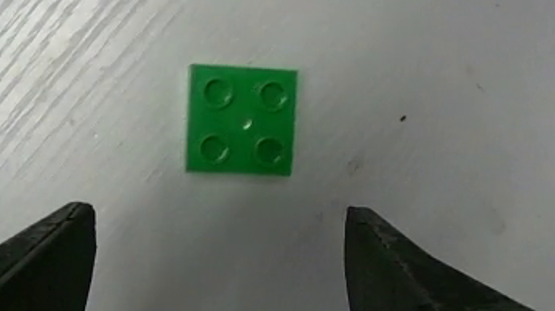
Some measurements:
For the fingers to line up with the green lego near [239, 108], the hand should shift 0.2 in to the right.
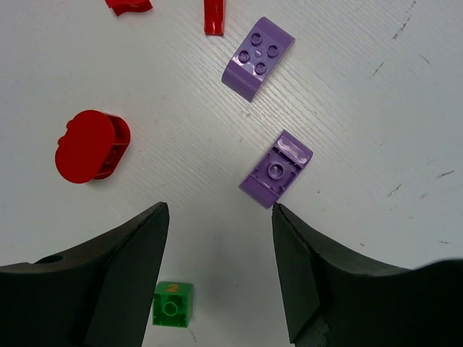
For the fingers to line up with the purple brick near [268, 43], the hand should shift 1.3 in to the right.
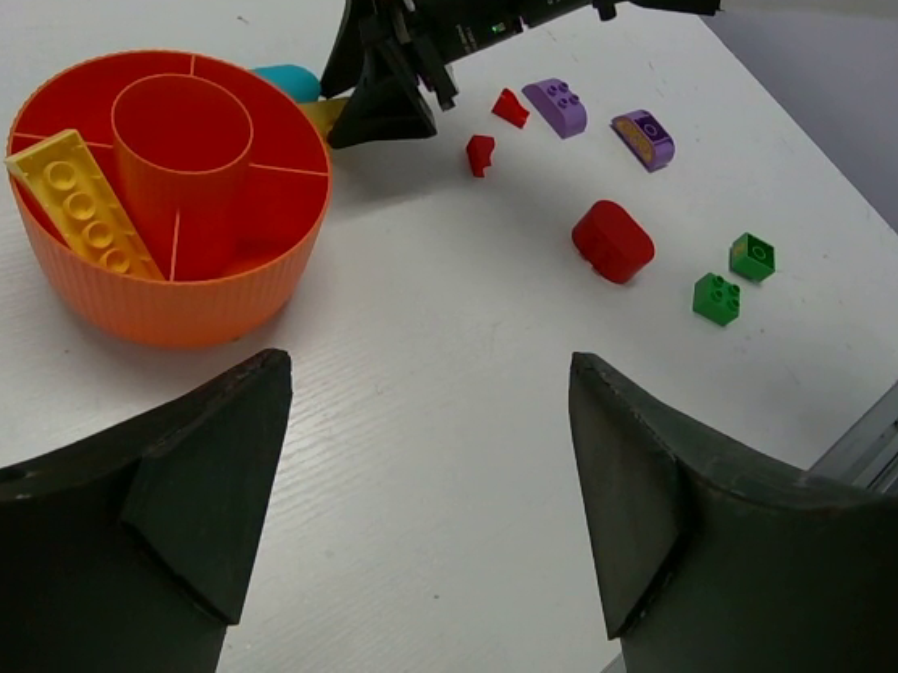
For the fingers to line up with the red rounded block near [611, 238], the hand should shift 5.1 in to the right.
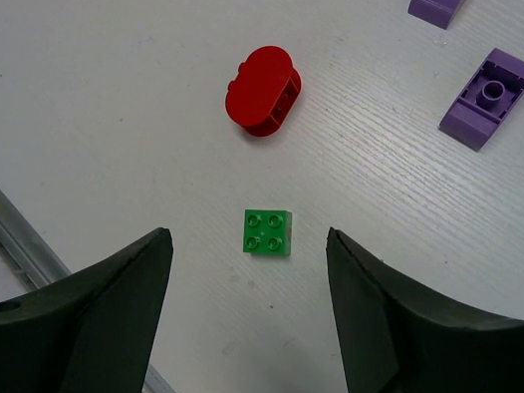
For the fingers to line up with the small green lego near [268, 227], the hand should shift 0.3 in to the right.
